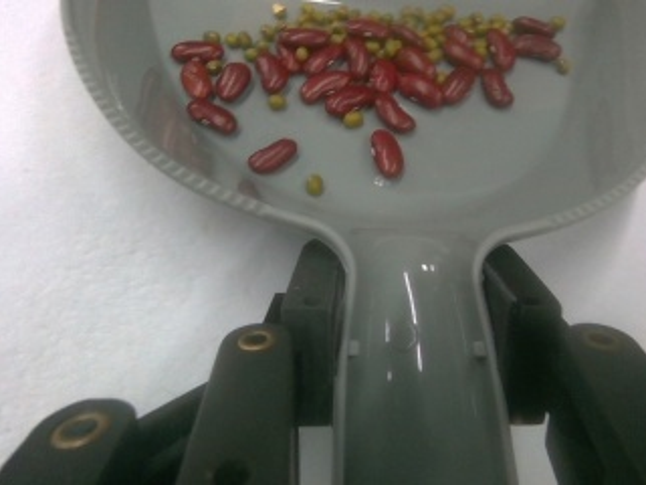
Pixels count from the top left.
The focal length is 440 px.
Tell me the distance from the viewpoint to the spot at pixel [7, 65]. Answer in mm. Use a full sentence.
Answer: The range from the camera to the spot at pixel [7, 65] is 147 mm.
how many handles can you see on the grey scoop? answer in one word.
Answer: one
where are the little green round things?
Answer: in the grey pan, among the red beans
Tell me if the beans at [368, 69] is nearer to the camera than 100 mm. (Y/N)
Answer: N
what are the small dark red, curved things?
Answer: they look like kidney beans.
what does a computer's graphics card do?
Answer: it handles drawing the images and video that show up on the screen.
